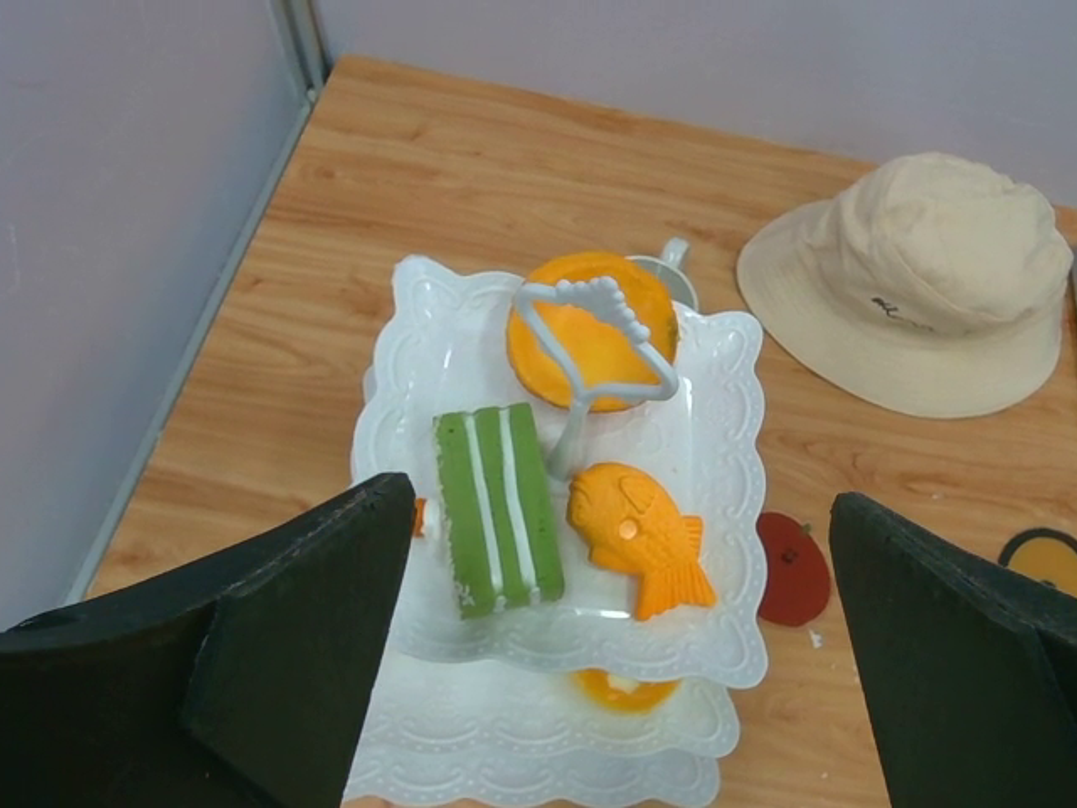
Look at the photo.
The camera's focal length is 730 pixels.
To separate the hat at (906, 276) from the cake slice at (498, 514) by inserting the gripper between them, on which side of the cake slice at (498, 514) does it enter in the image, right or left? right
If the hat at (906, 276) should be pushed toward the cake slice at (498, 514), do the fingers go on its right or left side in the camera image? right
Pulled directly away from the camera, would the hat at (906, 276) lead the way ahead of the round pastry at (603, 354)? yes
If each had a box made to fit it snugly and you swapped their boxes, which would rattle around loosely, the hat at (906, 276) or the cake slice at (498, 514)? the cake slice
